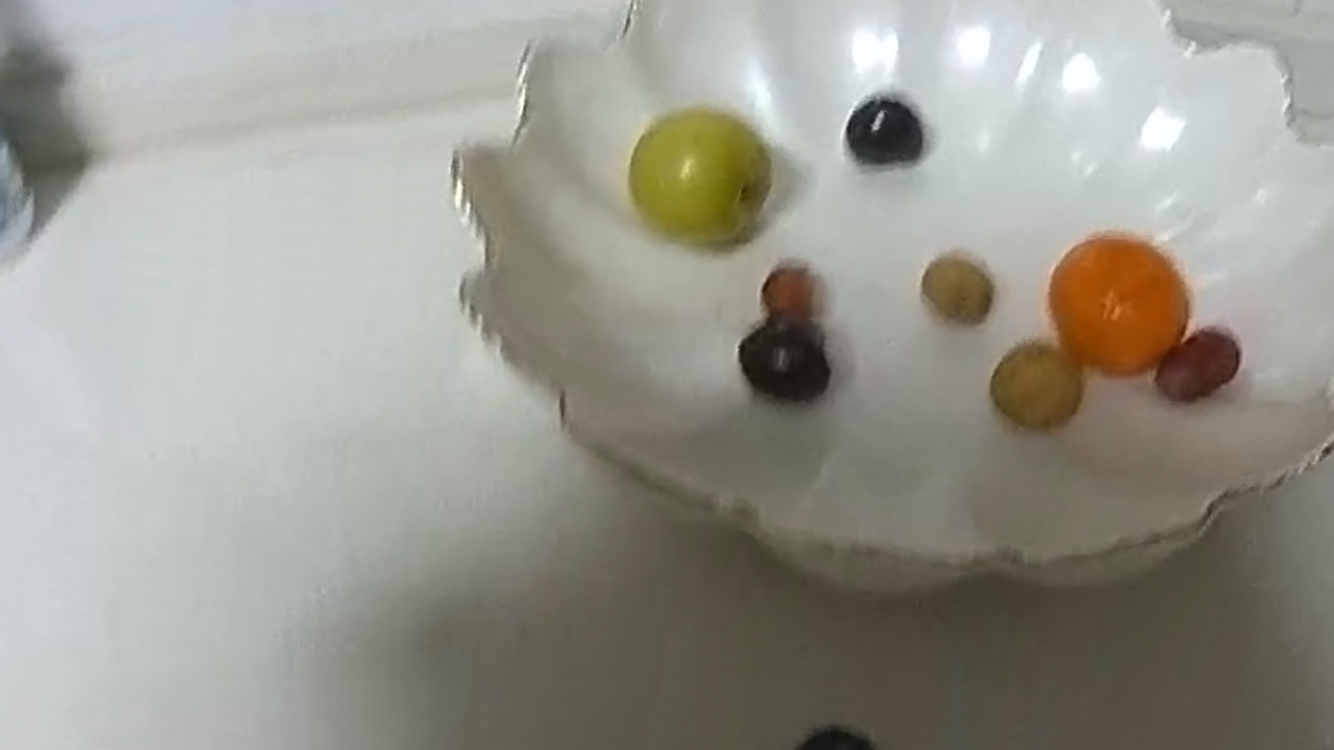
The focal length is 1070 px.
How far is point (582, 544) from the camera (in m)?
0.31
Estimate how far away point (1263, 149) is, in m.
0.33
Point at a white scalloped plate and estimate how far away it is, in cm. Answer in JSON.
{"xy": [1074, 116], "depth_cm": 37.8}
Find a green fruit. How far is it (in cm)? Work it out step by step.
Location: (700, 170)
Edges: (633, 154), (768, 198)
Size in pixels = √((768 - 633)² + (198 - 154)²) = 142 px
Physical size ≈ 4.7 cm
Depth = focal length × physical size / size in pixels = 1070 × 4.7 / 142 = 35.4 cm
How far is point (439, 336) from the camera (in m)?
0.35
